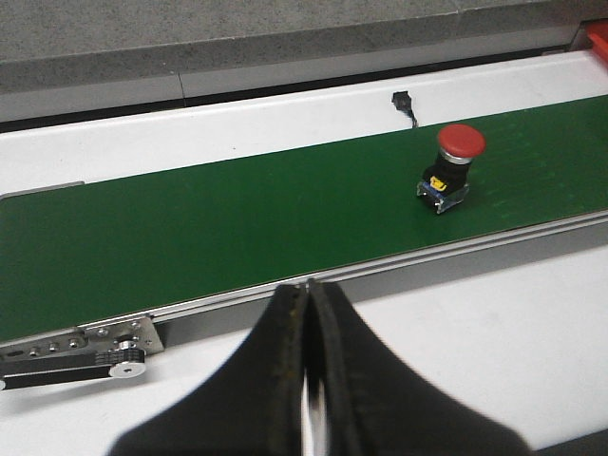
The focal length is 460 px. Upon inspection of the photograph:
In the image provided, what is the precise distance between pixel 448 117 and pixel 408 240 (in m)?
0.279

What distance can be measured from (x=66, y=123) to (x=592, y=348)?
0.639 meters

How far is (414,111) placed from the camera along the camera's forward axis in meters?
0.627

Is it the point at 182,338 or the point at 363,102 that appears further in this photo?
the point at 363,102

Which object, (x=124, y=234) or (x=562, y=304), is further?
(x=562, y=304)

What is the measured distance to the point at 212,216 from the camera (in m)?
0.422

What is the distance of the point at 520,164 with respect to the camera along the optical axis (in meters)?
0.464

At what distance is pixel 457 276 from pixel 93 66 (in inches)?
18.50

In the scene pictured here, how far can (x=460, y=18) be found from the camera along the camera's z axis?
2.013 feet

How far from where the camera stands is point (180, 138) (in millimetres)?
587

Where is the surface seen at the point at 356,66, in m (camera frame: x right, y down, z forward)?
(0.072, -0.194, 0.647)

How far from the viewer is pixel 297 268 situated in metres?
0.388

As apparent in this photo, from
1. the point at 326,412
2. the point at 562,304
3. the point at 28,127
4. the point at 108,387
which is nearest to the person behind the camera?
the point at 326,412

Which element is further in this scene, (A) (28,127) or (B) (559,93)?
(B) (559,93)

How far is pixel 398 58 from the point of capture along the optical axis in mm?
653

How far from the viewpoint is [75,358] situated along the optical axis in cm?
35.2

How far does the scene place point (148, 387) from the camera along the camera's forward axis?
39.3 cm

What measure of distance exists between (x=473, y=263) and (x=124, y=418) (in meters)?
0.348

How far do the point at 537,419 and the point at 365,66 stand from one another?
46.8cm

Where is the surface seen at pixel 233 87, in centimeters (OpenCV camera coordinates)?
(-9.6, -16.0, 62.8)

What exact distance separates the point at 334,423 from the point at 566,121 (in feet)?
1.760

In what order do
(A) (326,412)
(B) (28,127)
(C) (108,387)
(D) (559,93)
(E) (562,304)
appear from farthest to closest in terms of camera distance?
(D) (559,93), (B) (28,127), (E) (562,304), (C) (108,387), (A) (326,412)

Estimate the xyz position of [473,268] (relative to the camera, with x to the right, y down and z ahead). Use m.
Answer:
(0.169, 0.062, 0.470)
